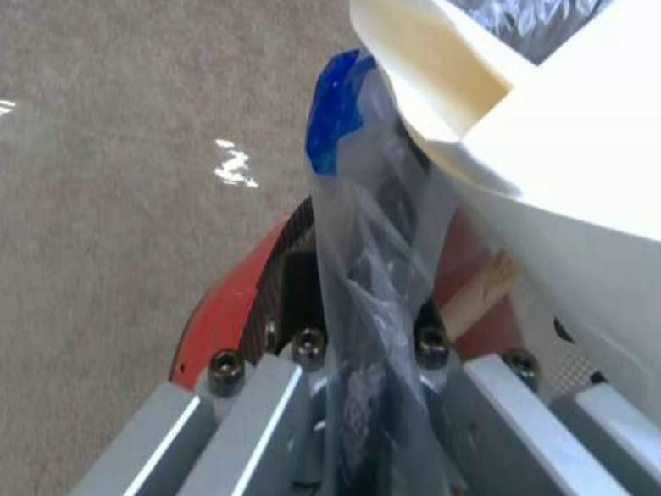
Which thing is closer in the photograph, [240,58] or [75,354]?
[75,354]

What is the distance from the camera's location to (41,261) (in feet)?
1.235

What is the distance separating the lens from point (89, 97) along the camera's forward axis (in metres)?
0.437

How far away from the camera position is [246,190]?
1.629 feet

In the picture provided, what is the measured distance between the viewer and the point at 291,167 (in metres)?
0.535

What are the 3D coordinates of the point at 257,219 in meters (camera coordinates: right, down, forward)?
(-0.088, -0.026, 0.493)

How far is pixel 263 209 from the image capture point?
0.501 meters

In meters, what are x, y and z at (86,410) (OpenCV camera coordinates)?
(-0.221, 0.111, 0.363)

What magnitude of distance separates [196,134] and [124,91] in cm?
8.5

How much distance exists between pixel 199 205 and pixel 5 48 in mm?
232

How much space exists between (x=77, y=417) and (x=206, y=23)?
1.260 ft

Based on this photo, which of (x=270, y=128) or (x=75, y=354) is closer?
(x=75, y=354)

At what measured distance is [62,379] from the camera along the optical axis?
360mm

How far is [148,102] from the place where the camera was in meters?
0.468

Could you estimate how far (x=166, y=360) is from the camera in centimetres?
40.6

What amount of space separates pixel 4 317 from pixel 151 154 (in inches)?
7.28

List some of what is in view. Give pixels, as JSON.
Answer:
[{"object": "trash bin", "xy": [229, 314]}, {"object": "clear bag", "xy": [373, 279]}]

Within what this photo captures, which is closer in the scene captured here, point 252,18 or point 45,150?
point 45,150
